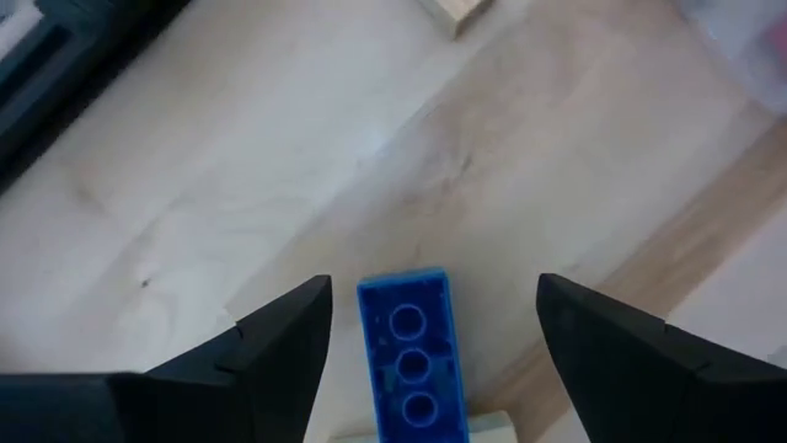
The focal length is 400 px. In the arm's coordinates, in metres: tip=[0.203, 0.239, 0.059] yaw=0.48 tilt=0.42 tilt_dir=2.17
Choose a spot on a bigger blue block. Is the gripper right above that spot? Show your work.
Bigger blue block: at (406, 299)
Going straight down, the gripper lands at: (430, 284)
Gap right in the image ≈ -0.009 m
Gap up in the image ≈ -0.006 m
Image right, in the arm's axes = (cos(yaw), sin(yaw)) = (cos(0.48), sin(0.48)) = (0.887, 0.462)
Image up, in the arm's axes = (-sin(yaw), cos(yaw)) = (-0.462, 0.887)
Move = gap right × image right + gap up × image up = -0.009 × (0.887, 0.462) + (-0.006) × (-0.462, 0.887) = (-0.005, -0.009) m
Goal = tip + move = (0.203, 0.239) + (-0.005, -0.009) = (0.198, 0.230) m
Length of the move = √((-0.005)² + (-0.009)²) = 0.010 m
Lined up (within 0.02 m)? 0.010 < 0.02, so yes
